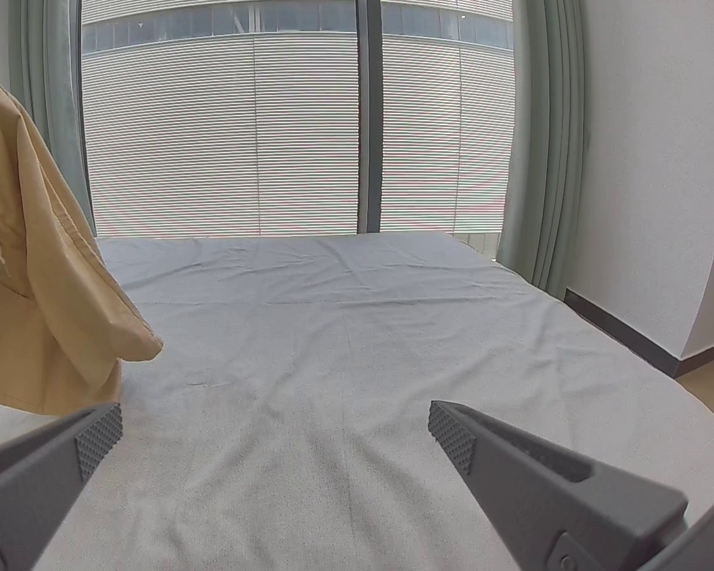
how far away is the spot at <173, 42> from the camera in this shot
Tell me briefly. About 1109 mm from the camera.
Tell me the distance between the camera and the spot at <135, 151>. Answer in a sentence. The camera is 1246 mm from the spot at <135, 151>.
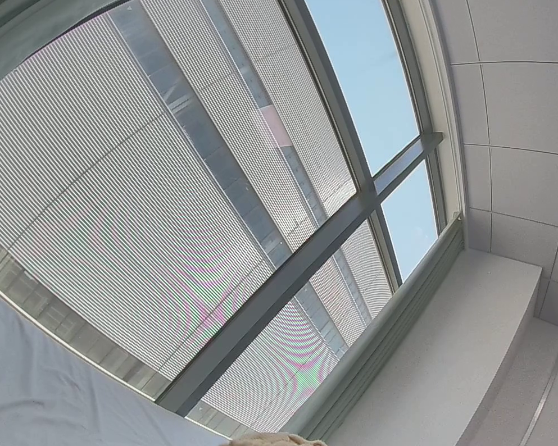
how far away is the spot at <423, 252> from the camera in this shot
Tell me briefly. About 2401 mm from the camera.
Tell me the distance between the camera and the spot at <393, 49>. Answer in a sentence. The camera is 1932 mm from the spot at <393, 49>.
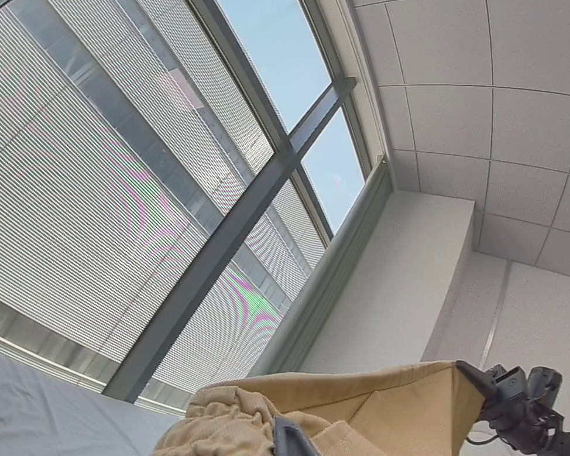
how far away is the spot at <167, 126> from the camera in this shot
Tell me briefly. About 1298 mm from the camera.
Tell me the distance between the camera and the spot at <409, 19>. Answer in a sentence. The camera is 1672 mm from the spot at <409, 19>.
